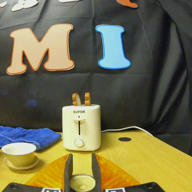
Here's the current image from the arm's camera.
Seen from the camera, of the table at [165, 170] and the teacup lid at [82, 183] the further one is the table.
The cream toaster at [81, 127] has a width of 12.4 cm.
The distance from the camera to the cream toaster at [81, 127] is 37.6 cm.
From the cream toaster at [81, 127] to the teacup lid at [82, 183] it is 27.8 cm.
